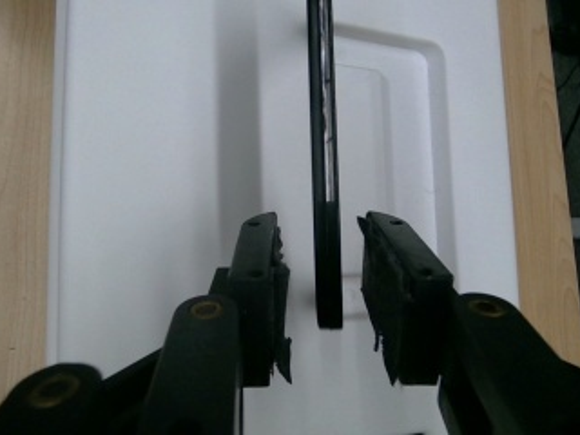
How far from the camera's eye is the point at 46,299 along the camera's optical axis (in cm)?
23.6

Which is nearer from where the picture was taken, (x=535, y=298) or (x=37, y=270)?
(x=37, y=270)

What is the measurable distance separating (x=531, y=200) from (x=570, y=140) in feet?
3.901

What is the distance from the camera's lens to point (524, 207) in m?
0.371

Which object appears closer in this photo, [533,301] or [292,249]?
[292,249]

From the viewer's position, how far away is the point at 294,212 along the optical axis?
22.8cm

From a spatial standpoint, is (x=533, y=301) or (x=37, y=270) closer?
(x=37, y=270)

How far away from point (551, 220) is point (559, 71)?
1.235 metres

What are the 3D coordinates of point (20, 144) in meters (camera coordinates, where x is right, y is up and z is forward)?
(-0.167, 0.046, 0.242)

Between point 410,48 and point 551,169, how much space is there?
22.3 cm

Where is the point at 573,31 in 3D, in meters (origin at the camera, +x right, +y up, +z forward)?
(0.921, 0.604, 1.276)

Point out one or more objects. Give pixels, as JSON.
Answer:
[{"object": "handle", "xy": [321, 136]}, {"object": "lid", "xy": [156, 182]}]

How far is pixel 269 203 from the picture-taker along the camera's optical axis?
224mm

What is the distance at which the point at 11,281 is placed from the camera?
0.762ft

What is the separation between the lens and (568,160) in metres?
1.296

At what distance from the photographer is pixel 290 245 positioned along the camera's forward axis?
0.227 metres

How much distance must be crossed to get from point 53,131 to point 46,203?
47 millimetres

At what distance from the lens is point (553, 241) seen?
38.0 centimetres
